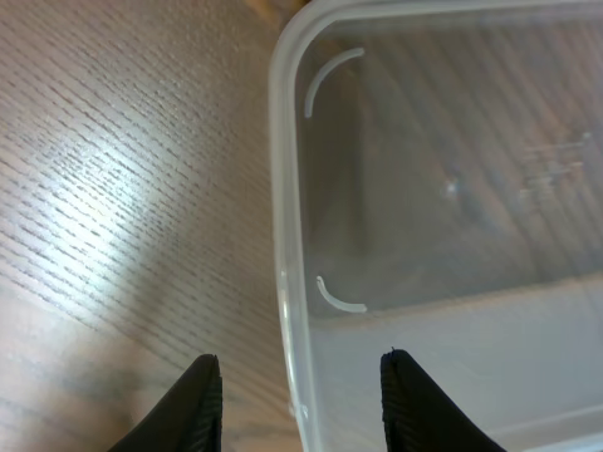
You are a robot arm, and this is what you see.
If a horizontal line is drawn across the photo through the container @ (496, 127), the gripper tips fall below it.
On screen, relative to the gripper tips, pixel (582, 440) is lower.
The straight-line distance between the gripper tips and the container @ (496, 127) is 17.3 cm.
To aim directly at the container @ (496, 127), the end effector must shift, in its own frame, up.
